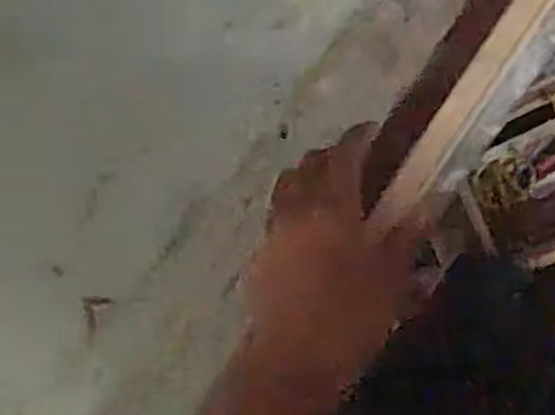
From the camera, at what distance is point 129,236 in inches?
22.70

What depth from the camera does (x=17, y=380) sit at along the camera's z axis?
0.602 m

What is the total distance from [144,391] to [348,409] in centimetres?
20.1

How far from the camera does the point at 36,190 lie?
58.9cm

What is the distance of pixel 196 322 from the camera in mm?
567

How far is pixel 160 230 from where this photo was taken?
0.570 meters

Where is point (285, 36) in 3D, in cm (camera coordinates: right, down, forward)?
(0.6, -11.8, 53.8)

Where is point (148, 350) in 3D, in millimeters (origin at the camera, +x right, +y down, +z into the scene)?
(-85, 96, 578)

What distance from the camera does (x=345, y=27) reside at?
528mm

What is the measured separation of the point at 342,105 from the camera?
0.534 m

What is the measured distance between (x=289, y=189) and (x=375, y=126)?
0.065 meters

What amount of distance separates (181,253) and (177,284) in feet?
0.072

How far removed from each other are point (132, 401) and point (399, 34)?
1.023 feet

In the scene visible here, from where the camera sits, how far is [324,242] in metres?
0.425

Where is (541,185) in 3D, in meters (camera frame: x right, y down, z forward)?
(0.425, -0.033, 1.223)

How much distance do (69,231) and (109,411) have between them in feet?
0.417

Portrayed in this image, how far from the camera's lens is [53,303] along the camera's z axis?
0.593 m
